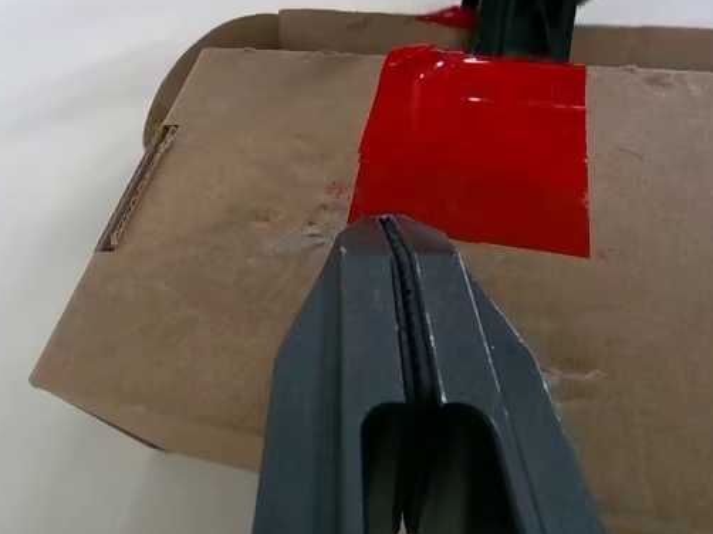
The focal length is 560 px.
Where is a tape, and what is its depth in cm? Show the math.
Pixel: (477, 149)
Edge pixels: (364, 132), (587, 162)
Apparent size = √((587 - 364)² + (162 - 132)²) = 225 px
Actual size ≈ 4.7 cm
Depth = focal length · actual size / apparent size = 560 · 4.7 / 225 = 11.7 cm
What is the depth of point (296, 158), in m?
0.123
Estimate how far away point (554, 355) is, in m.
0.091
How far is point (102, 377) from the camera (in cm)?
10.0
